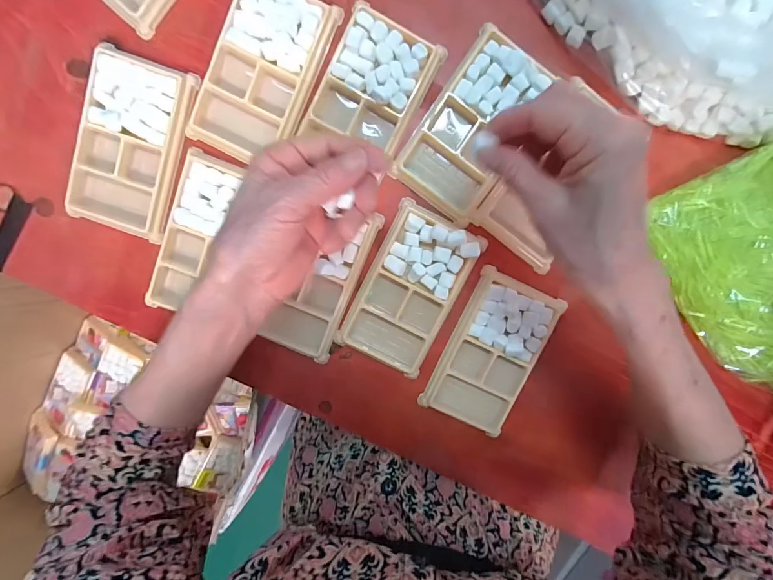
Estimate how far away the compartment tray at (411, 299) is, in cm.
31.5
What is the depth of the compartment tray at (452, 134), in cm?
29.5
